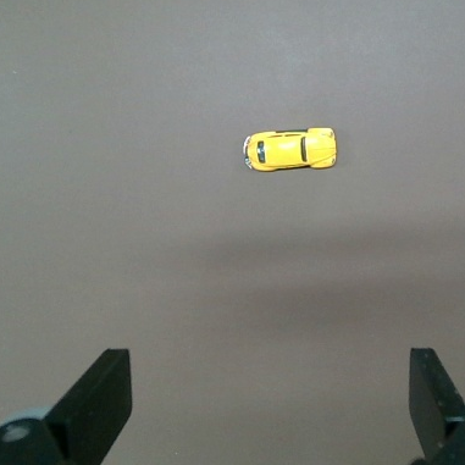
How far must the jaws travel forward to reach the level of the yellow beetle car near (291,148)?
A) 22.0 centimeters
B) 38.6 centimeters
B)
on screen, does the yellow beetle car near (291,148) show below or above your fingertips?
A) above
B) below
A)
